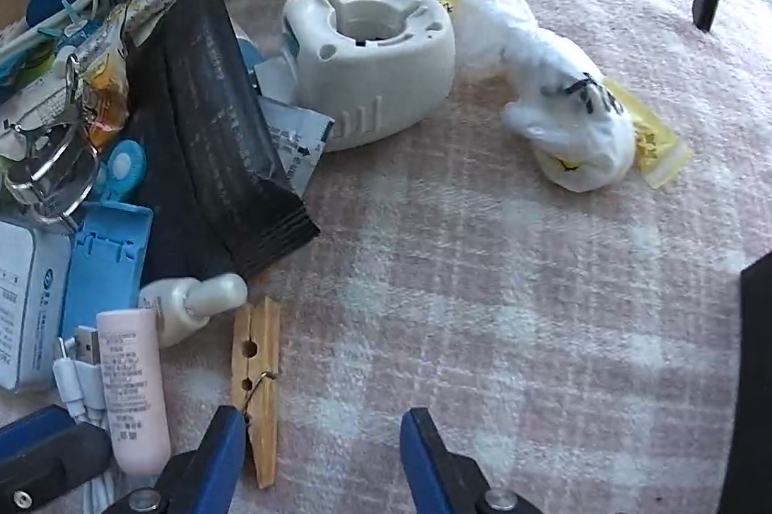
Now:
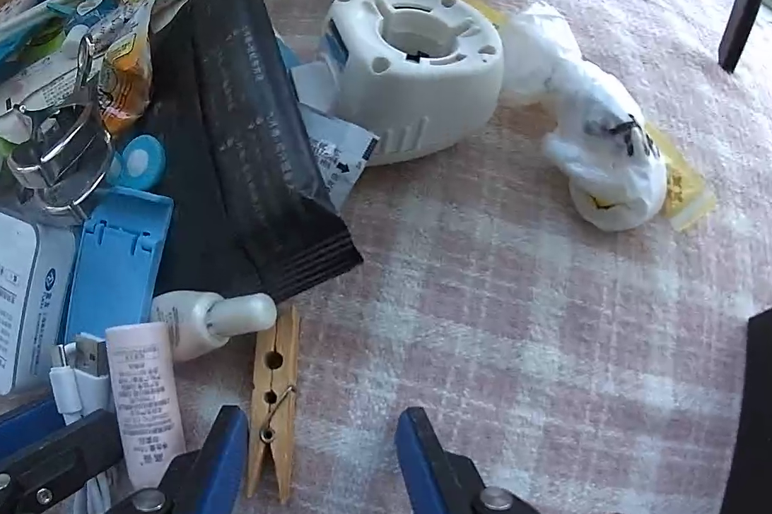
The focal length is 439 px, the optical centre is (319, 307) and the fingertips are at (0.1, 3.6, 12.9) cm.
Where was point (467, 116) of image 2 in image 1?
[421, 93]
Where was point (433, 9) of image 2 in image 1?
out of view
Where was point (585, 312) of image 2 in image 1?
[560, 274]
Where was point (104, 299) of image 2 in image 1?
[96, 296]
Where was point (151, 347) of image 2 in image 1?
[131, 332]
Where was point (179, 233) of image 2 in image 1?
[159, 229]
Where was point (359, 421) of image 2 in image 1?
[337, 393]
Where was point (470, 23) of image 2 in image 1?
[418, 4]
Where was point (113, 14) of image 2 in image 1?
[97, 33]
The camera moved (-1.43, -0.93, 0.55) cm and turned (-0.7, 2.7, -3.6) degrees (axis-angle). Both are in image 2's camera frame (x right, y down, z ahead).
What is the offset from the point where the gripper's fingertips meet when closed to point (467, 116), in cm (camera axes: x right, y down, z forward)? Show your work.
Match in image 1: (421, 93)
Lens distortion: large, but it has little effect on this depth
Corrected for the turn = (421, 93) rotated by (0.7, -2.7, 3.6) degrees = (413, 95)
Shift in x = 413 − 467 = -54 px
Pixels from centre = 413 − 319 = 94 px
Depth = (focal length × move right − pixels from centre × move ahead) / shift = (439 × (-1.43) − 94 × 0.55) / (-54) = (-627.77 − 51.7) / (-54) = -679.47 / (-54) = 12.6 cm
Right of the camera ≈ 4.8 cm
Down from the camera ≈ -6.1 cm
From the fingertips = (right, down, depth) − fingertips = (4.8, -6.1, 12.6) − (0.1, 3.6, 12.9) = (4.7, -9.7, -0.3) cm
Between the fingers? no
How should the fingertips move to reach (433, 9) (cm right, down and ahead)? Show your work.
Match in image 1: out of view, so can't triangulate
Depth by eye ≈ 11.5 cm
Right of the camera ≈ 3.7 cm
Down from the camera ≈ -9.7 cm
From the fingertips = (right, down, depth) − fingertips = (3.7, -9.7, 11.5) − (0.1, 3.6, 12.9) = (3.6, -13.3, -1.4) cm
Between the fingers? no
